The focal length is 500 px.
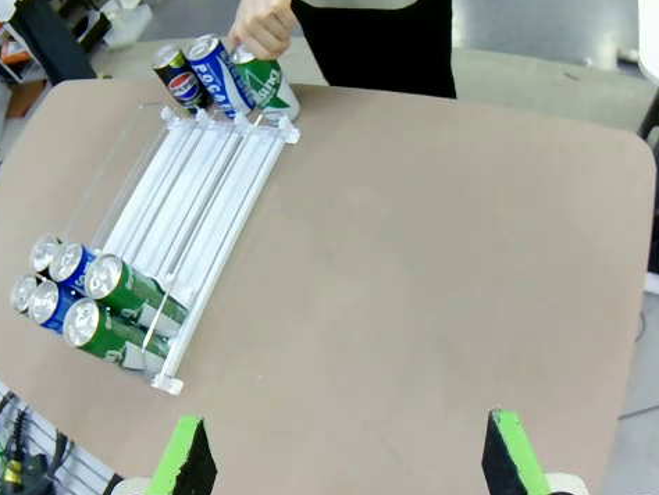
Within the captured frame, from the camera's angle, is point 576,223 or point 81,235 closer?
point 576,223

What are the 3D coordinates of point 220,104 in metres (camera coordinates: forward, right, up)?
(0.716, -0.162, 0.210)

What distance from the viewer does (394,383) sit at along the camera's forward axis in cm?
49.3

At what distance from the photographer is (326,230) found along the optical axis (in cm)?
59.8

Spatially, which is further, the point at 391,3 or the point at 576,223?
the point at 391,3

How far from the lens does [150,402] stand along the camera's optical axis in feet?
1.863

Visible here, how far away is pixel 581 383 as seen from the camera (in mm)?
433

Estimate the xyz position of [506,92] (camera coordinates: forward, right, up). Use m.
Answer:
(1.720, 0.644, 0.575)

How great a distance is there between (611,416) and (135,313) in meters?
0.495

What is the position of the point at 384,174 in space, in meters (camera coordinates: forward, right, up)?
(0.608, 0.066, 0.089)

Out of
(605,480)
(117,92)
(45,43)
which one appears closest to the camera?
(117,92)

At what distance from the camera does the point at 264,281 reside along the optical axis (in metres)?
0.592

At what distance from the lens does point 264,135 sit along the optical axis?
27.27 inches

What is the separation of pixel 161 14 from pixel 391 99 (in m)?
2.648

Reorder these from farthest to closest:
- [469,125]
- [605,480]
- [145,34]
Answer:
[145,34], [605,480], [469,125]

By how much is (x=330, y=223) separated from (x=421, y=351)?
7.56 inches

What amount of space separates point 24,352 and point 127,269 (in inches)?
13.73

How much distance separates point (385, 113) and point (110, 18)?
2799 millimetres

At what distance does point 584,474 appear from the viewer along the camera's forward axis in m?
0.394

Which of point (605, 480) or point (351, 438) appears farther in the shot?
point (605, 480)

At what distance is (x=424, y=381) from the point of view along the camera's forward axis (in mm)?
484

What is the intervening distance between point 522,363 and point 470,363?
5.2cm

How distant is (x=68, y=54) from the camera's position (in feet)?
7.472
